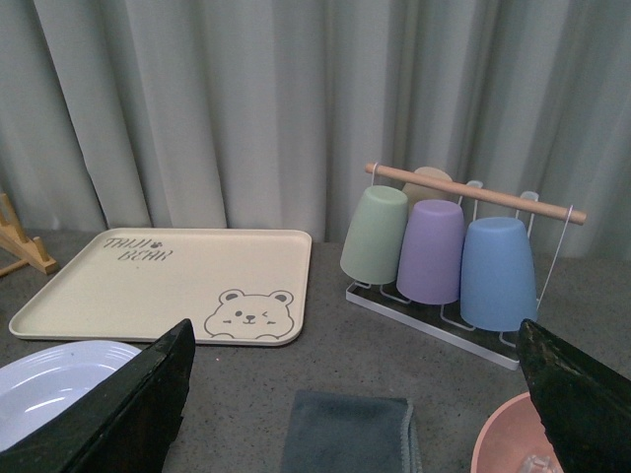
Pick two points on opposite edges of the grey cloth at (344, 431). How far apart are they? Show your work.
True size ≈ 11.8 cm
Edges: (288, 431), (415, 431)
Apparent size = 415 − 288 = 127 px
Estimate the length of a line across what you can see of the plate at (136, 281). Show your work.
True size ≈ 38.8 cm
Edges: (48, 282), (306, 288)
Apparent size = √((306 − 48)² + (288 − 282)²) = 258 px
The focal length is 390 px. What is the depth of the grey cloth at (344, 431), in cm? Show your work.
Depth = focal length × true size ÷ apparent size = 390 × 11.8 ÷ 127 = 36.2 cm
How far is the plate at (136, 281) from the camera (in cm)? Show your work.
Depth = focal length × true size ÷ apparent size = 390 × 38.8 ÷ 258 = 58.7 cm
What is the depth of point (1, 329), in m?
0.51
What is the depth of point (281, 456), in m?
0.35
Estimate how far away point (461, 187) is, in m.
0.46
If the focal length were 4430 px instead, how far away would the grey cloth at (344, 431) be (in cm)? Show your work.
Depth = focal length × true size ÷ apparent size = 4430 × 11.8 ÷ 127 = 411.6 cm
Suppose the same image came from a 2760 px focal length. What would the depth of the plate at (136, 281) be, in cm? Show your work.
Depth = focal length × true size ÷ apparent size = 2760 × 38.8 ÷ 258 = 415.1 cm
